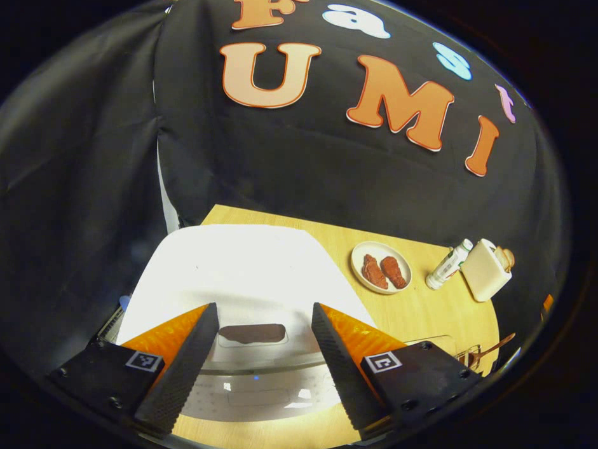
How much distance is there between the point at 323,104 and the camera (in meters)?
0.498

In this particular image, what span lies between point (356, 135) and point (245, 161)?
0.389 meters

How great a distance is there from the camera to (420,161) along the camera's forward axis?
54.8 cm

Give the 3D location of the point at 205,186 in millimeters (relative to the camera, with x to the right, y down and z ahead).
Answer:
(-387, -187, 775)

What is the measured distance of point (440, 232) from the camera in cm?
70.9

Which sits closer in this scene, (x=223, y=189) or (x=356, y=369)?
(x=356, y=369)

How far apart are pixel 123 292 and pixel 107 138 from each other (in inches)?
28.37

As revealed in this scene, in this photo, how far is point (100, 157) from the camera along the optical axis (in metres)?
0.357

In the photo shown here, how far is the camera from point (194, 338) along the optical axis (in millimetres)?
90

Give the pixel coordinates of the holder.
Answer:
[473, 357]

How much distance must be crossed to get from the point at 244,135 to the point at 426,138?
1.956 feet

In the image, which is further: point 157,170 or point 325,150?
point 157,170

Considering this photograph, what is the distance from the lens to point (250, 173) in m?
0.701

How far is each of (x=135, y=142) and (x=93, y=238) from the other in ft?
1.365

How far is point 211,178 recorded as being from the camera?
74.2 cm

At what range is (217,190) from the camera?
778 mm

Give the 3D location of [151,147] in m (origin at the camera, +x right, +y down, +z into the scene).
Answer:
(-0.563, -0.355, 0.590)

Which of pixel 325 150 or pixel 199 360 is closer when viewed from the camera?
pixel 199 360

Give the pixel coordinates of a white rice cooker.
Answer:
[239,269]
